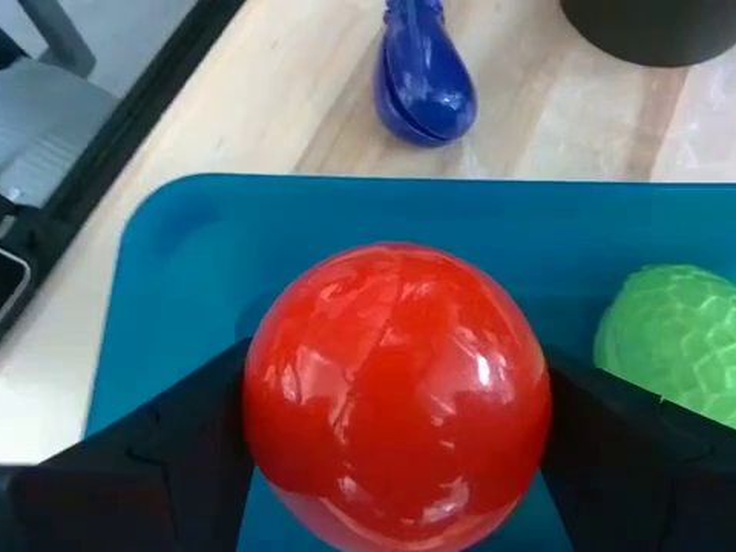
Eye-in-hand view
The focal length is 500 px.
Tell me whether the purple produce at pixel (422, 77) is closer to the camera than the bumpy green produce at pixel (710, 361). Return a boolean. false
hey which is further back, the shiny red round produce at pixel (394, 390) or the point at (23, 430) My answer is the point at (23, 430).
How far away from the viewer does the point at (330, 451) sit? [cm] Roughly 7.6 centimetres from the viewpoint.
